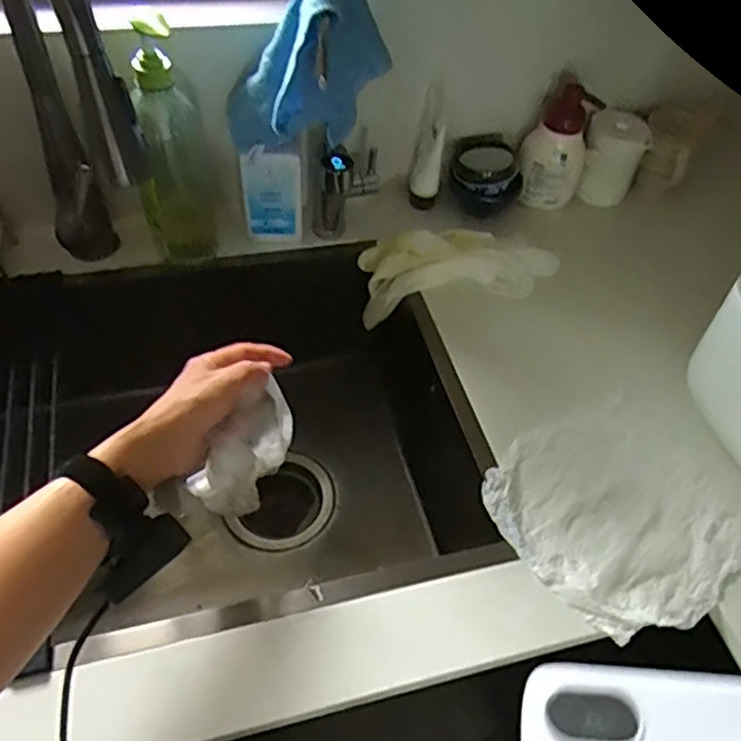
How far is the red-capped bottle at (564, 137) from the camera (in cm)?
84.5
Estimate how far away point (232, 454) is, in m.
0.58
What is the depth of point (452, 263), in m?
0.78
